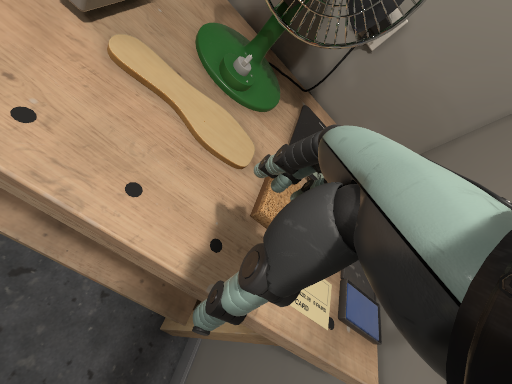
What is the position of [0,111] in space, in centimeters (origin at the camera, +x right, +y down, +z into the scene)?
(-23.8, -7.5, 22.3)

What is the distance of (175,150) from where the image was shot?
1.077 feet

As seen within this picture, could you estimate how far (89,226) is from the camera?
0.792ft

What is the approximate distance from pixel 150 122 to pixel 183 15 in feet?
0.92

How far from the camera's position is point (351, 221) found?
0.235 feet

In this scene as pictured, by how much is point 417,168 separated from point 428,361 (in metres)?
0.05

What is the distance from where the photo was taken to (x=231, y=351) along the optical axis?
81.7cm

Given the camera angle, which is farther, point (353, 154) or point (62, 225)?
point (62, 225)

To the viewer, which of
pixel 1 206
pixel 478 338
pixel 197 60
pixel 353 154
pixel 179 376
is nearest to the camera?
pixel 478 338

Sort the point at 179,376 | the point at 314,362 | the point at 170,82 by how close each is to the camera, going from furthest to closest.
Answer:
the point at 179,376 → the point at 314,362 → the point at 170,82

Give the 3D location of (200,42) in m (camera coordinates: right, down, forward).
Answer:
(-0.100, -0.271, 0.433)

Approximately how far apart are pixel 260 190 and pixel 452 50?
1.832ft

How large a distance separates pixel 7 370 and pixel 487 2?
152.5 centimetres

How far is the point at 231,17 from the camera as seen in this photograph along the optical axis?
0.57m

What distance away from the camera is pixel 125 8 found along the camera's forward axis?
37.0 centimetres

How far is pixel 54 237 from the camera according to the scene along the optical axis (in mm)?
707

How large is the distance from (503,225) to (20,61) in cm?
38.4

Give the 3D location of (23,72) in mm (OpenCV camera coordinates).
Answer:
(-240, -123, 247)

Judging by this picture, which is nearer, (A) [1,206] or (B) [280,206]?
(B) [280,206]

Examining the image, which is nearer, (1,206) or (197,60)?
(197,60)

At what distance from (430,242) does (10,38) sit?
396 millimetres

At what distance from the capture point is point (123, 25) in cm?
35.4

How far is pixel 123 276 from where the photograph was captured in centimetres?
77.9
